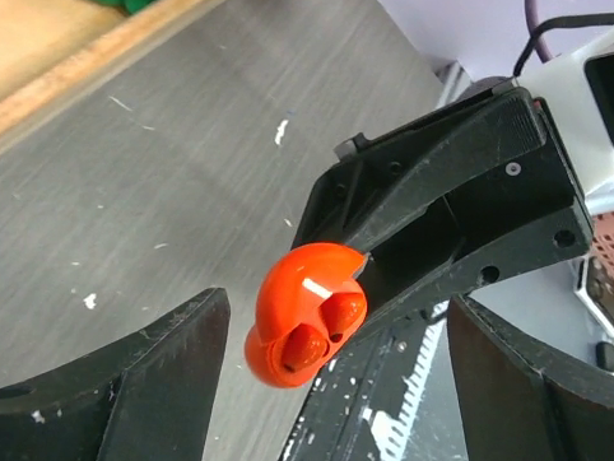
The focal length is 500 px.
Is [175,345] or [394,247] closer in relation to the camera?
[175,345]

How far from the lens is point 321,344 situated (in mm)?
161

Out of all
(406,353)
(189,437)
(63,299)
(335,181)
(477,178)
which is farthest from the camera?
(406,353)

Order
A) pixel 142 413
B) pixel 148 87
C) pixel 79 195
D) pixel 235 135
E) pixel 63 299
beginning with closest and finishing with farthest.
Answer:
1. pixel 142 413
2. pixel 63 299
3. pixel 79 195
4. pixel 148 87
5. pixel 235 135

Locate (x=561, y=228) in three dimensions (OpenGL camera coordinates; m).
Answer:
(0.098, 0.001, -0.186)

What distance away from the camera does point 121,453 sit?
0.078 meters

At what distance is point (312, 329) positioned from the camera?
16.0cm

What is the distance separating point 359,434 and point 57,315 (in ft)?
0.906

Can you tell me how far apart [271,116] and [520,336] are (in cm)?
41.3

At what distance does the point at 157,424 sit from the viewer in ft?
0.305

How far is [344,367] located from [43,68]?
34.0 cm

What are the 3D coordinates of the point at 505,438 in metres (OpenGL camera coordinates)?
(0.038, -0.040, -0.092)

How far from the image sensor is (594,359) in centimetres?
77.6

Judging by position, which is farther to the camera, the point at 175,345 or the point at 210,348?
the point at 210,348

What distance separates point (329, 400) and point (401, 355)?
10.6cm

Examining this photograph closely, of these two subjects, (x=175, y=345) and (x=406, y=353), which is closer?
(x=175, y=345)

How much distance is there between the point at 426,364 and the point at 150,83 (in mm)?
385

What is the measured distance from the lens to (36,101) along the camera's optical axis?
306mm

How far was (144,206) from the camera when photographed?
0.386 meters

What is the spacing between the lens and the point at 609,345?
0.784m

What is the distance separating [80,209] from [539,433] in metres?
0.344

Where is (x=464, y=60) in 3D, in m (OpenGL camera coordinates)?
(0.228, 0.246, -0.712)

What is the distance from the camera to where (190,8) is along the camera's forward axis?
1.288 feet
